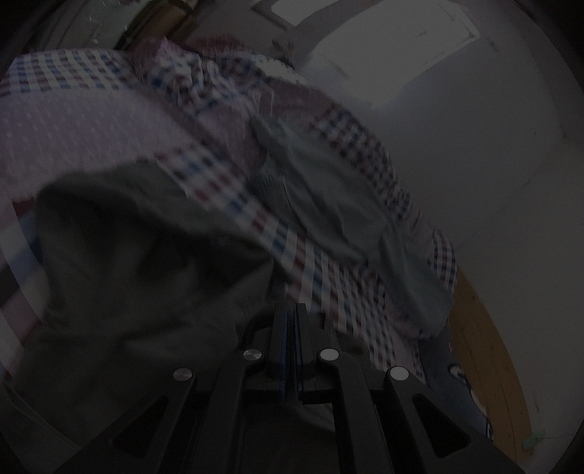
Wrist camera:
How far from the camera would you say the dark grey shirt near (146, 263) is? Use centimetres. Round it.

16 cm

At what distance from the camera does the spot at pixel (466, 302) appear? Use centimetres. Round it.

99 cm

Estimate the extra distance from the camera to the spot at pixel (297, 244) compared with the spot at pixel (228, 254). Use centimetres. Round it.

23 cm

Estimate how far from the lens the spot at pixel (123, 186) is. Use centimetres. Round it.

16 cm

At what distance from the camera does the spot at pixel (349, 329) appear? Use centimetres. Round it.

40 cm

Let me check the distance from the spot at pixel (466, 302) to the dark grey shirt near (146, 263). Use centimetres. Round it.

146 cm

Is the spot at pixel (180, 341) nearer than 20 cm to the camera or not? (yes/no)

yes

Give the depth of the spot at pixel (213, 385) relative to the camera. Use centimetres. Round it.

6 cm

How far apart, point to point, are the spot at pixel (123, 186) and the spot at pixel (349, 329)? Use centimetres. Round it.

42 cm

